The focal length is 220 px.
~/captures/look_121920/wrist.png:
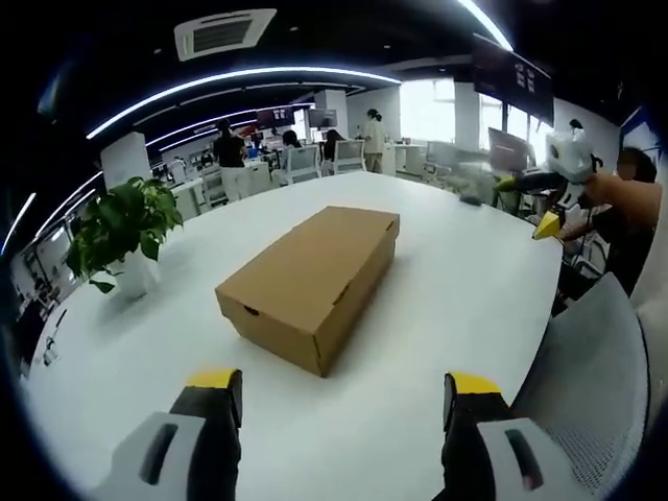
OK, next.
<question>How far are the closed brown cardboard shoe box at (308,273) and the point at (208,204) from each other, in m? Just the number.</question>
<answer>3.06</answer>
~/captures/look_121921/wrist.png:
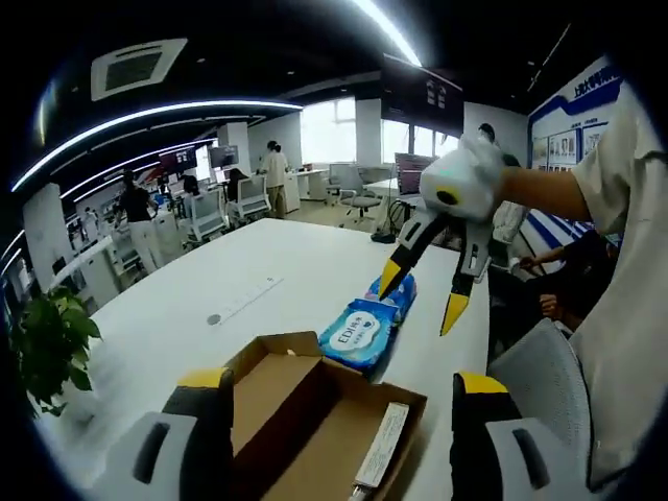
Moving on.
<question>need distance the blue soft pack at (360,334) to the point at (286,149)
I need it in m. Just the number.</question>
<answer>5.61</answer>
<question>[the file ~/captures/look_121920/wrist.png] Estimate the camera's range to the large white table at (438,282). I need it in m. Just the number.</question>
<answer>0.37</answer>
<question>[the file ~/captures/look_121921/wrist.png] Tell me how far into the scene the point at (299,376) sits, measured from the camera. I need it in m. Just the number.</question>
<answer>0.27</answer>
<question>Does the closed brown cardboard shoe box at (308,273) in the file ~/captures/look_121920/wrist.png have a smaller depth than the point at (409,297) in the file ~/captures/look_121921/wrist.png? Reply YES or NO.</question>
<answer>YES</answer>
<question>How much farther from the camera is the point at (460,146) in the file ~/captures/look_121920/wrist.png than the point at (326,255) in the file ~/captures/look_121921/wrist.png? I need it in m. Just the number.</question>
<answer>2.74</answer>
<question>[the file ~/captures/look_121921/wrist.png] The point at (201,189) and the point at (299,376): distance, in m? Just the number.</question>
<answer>2.80</answer>
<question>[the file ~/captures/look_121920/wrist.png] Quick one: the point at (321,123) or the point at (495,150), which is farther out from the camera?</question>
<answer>point at (321,123)</answer>
